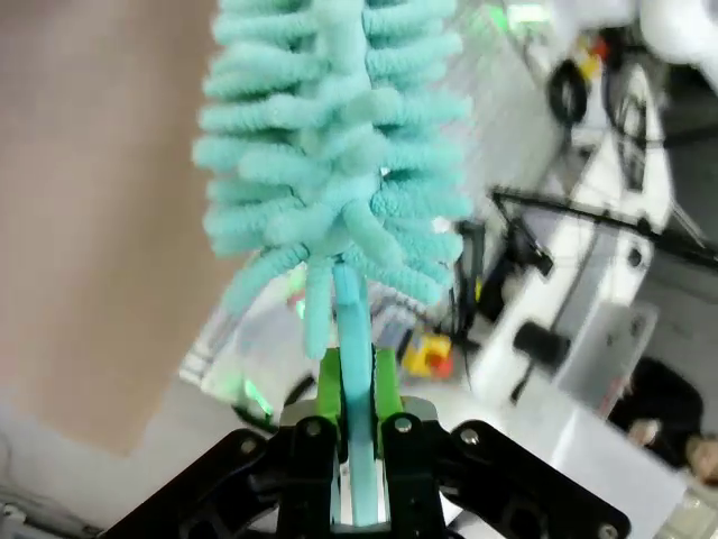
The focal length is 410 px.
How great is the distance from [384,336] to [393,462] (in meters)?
0.646

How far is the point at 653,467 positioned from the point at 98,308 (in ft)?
2.474

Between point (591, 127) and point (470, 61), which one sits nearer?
point (470, 61)

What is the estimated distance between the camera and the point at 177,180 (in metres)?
0.364

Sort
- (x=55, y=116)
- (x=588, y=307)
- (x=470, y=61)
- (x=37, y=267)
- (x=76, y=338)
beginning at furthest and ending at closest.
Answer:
(x=588, y=307) > (x=470, y=61) > (x=76, y=338) > (x=37, y=267) > (x=55, y=116)

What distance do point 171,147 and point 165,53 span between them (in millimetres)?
94

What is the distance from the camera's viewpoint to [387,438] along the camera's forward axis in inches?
4.04

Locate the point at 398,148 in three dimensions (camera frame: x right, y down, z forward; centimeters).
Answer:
(1.0, -3.4, 10.5)

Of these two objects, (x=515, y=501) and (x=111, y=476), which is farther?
(x=111, y=476)

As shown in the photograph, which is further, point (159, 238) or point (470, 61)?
point (470, 61)

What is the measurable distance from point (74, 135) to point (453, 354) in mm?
736

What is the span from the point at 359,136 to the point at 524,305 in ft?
2.553

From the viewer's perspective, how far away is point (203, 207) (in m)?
0.385

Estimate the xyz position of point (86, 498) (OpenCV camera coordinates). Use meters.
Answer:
(-1.116, 0.909, 1.219)

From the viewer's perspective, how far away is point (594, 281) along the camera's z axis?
906 millimetres

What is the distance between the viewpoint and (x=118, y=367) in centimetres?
38.2

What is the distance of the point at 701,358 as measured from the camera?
175.1cm

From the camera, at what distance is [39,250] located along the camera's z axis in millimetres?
307

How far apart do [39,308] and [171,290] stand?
14.7cm

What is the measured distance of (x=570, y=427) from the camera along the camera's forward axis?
0.597m

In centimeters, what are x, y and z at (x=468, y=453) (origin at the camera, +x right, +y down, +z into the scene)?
(2.8, 4.6, 9.6)

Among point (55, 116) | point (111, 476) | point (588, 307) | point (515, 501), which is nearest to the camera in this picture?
point (515, 501)

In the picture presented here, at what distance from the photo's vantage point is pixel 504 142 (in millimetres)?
754
